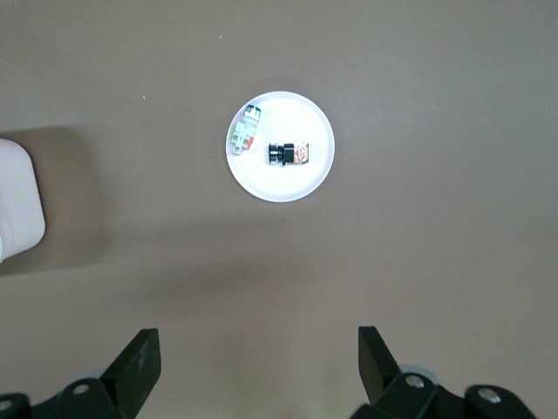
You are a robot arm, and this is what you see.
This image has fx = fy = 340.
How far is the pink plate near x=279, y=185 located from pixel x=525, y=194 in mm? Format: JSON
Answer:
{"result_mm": 432}
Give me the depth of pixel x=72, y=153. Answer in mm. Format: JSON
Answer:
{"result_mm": 598}
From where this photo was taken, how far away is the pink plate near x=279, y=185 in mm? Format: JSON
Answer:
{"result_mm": 595}
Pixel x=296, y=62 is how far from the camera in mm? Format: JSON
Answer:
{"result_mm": 567}
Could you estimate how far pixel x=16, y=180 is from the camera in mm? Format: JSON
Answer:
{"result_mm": 551}
